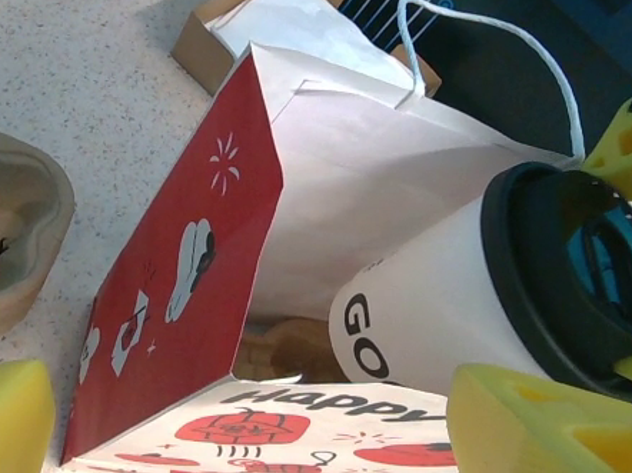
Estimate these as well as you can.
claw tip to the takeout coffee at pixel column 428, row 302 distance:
5.2 inches
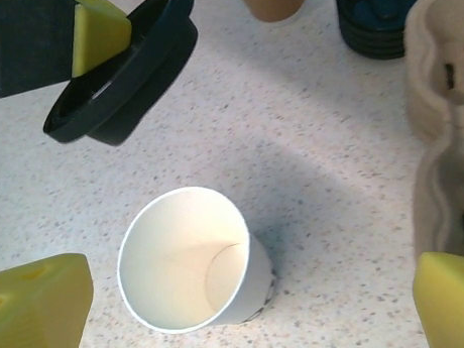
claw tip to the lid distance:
3.3 inches
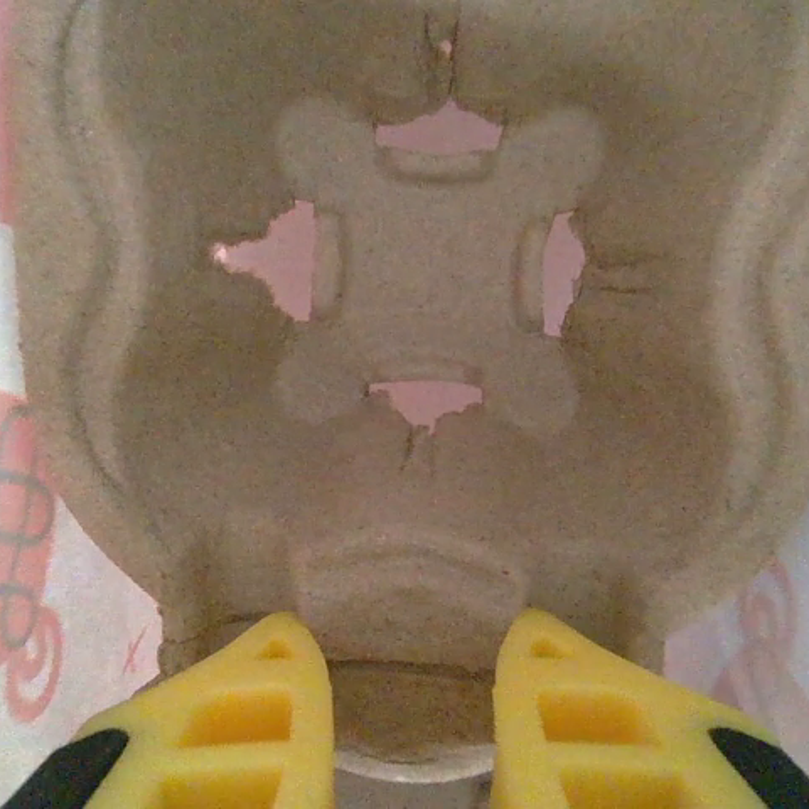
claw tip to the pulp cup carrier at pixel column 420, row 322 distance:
2.2 inches
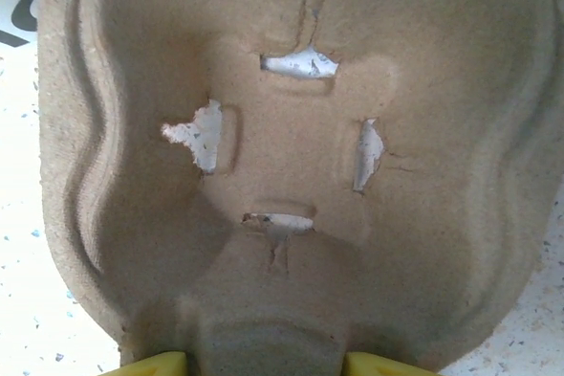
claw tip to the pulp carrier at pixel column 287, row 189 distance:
2.1 inches
